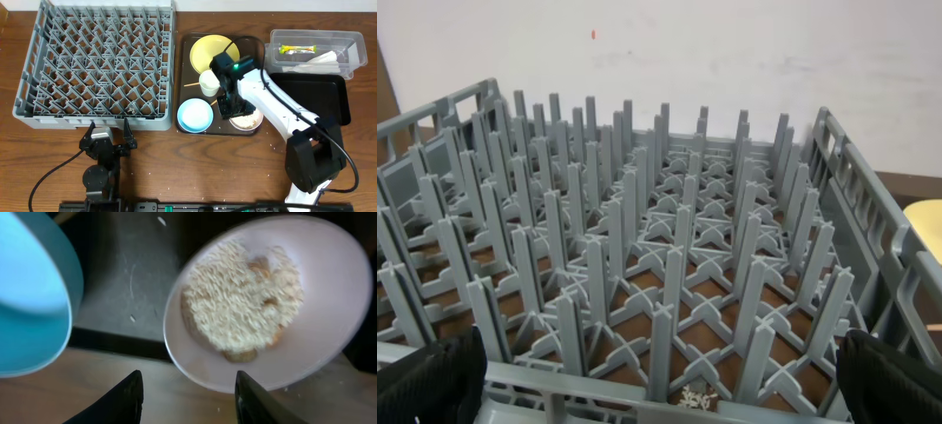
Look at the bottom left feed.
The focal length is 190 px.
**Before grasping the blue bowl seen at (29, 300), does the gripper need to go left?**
yes

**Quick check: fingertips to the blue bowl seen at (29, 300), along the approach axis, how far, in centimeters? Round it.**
7 cm

